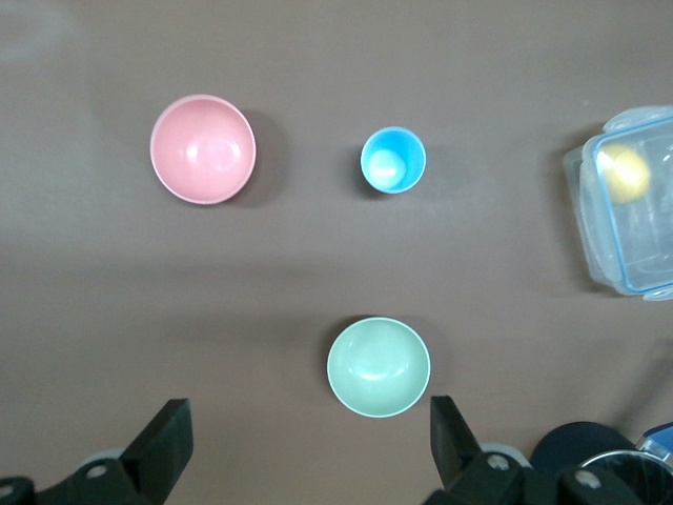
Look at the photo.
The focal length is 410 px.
The sideways direction that takes the gripper toward the green bowl at <380, 358> is right.
Best lateral move for the gripper to clear the blue bowl at <393, 153>: left.
best vertical move in the frame to get closer to the blue bowl at <393, 153>: up
Along the image's vertical axis, the blue bowl at <393, 153> is displaced from the green bowl at <380, 358> in this direction: up.
